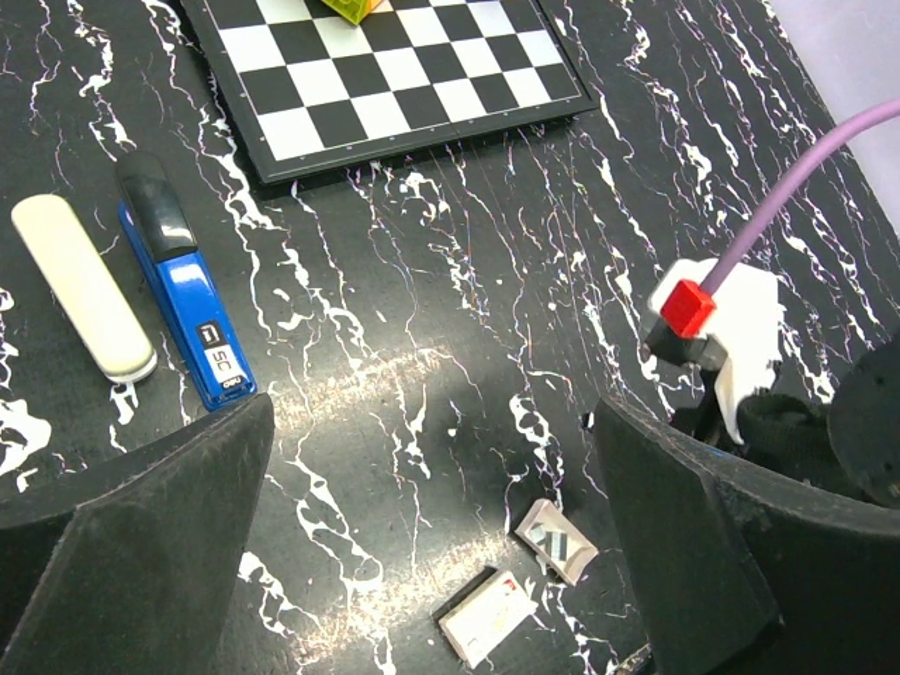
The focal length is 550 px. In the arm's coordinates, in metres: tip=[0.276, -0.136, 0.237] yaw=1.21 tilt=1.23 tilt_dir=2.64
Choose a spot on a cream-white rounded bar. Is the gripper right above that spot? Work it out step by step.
Cream-white rounded bar: at (85, 288)
Spot straight below the gripper: (307, 476)
Error right in the picture ≈ -0.131 m
Error up in the picture ≈ 0.089 m
Picture right, in the arm's axes = (cos(yaw), sin(yaw)) = (cos(1.21), sin(1.21)) = (0.353, 0.936)
Picture up, in the arm's axes = (-sin(yaw), cos(yaw)) = (-0.936, 0.353)
Move = error right × picture right + error up × picture up = -0.131 × (0.353, 0.936) + 0.089 × (-0.936, 0.353) = (-0.130, -0.091) m
Goal = tip + move = (0.276, -0.136) + (-0.130, -0.091) = (0.146, -0.227) m
Distance to move = √((-0.130)² + (-0.091)²) = 0.159 m
Lined up (within 0.02 m)? 0.159 ≥ 0.02, so no
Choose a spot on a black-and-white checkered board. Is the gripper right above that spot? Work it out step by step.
Black-and-white checkered board: at (394, 85)
Spot straight below the gripper: (307, 476)
Error right in the picture ≈ 0.038 m
Error up in the picture ≈ 0.294 m
Picture right, in the arm's axes = (cos(yaw), sin(yaw)) = (cos(1.21), sin(1.21)) = (0.353, 0.936)
Picture up, in the arm's axes = (-sin(yaw), cos(yaw)) = (-0.936, 0.353)
Move = error right × picture right + error up × picture up = 0.038 × (0.353, 0.936) + 0.294 × (-0.936, 0.353) = (-0.262, 0.139) m
Goal = tip + move = (0.276, -0.136) + (-0.262, 0.139) = (0.014, 0.003) m
Distance to move = √((-0.262)² + 0.139²) = 0.297 m
Lined up (within 0.02 m)? 0.297 ≥ 0.02, so no
